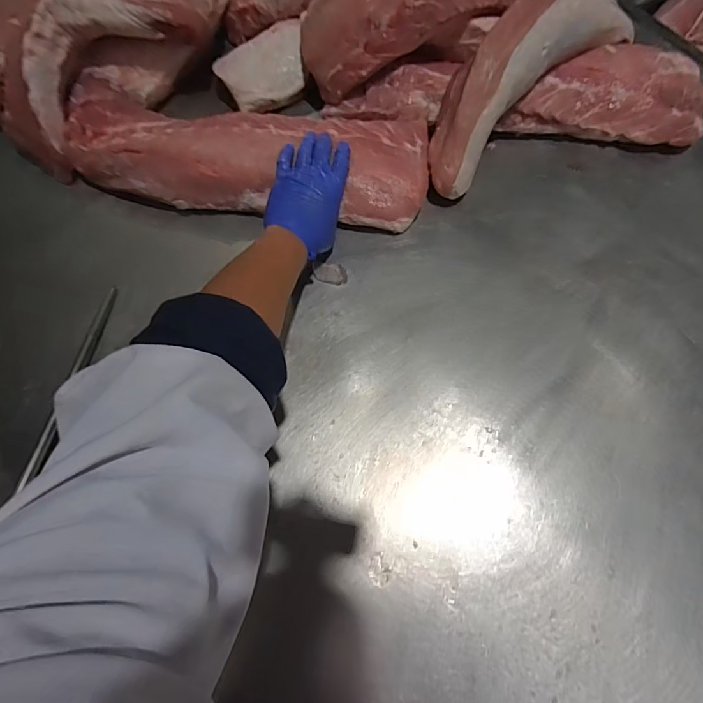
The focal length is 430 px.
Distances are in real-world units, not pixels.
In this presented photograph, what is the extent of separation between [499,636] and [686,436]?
0.306m

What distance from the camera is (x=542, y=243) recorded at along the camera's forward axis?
572 mm

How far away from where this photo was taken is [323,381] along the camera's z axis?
529 millimetres

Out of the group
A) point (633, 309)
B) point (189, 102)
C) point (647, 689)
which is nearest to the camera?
point (647, 689)

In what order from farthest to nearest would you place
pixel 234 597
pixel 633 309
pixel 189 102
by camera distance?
pixel 189 102 → pixel 633 309 → pixel 234 597

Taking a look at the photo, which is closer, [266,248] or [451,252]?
[266,248]

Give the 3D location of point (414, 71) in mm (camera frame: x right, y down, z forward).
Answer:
(86, -383, 592)

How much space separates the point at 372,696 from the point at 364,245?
20.10 inches

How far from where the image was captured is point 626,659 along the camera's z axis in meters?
0.415

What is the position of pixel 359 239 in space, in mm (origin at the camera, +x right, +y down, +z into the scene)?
(11, -152, 587)

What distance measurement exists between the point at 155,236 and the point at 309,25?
0.368m

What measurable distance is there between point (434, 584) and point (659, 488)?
0.882 feet

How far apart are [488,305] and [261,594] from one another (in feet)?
1.399

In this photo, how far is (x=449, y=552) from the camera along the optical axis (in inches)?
18.07

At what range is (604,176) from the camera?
23.78 inches

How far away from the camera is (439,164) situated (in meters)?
0.566

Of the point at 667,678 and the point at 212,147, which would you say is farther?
the point at 212,147

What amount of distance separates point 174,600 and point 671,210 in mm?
710

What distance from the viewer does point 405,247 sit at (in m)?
0.580

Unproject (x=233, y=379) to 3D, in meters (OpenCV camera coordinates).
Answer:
(-0.078, 0.018, 0.287)

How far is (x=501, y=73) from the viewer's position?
0.519 m

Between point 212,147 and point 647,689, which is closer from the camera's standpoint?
point 647,689

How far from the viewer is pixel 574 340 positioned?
523 millimetres
